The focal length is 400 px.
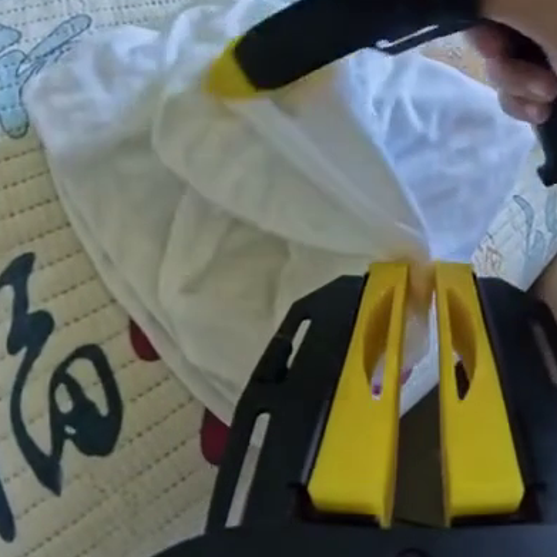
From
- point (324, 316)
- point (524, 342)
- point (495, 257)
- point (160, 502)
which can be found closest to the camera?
point (524, 342)

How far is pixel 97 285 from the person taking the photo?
16.0cm

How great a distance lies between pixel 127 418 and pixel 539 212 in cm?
38.1

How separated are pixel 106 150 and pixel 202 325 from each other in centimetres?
8.5

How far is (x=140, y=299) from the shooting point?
0.163 meters

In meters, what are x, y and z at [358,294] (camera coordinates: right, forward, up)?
(0.021, 0.106, -0.004)

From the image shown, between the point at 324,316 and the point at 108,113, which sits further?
the point at 108,113

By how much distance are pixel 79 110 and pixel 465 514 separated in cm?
19.8

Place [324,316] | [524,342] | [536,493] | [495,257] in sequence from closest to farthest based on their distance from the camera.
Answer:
[536,493], [524,342], [324,316], [495,257]

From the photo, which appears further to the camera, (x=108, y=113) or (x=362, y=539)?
(x=108, y=113)

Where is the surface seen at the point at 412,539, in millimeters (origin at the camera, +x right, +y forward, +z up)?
(16, 49, -38)

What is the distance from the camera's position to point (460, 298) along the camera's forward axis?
9.5cm

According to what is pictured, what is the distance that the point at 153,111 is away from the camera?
17.2 cm

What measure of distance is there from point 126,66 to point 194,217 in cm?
8.5

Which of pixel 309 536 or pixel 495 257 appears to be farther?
pixel 495 257

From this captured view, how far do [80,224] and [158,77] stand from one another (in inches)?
3.00

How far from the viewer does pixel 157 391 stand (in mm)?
158

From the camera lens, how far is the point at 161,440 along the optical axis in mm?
153

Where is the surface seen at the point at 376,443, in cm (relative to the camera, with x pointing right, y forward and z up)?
(1.7, 7.0, -3.1)

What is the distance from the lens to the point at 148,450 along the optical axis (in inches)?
5.87

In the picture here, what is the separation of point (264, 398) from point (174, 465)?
0.301 ft

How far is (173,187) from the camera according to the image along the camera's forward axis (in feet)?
0.576

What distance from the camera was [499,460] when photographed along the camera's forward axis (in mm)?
58
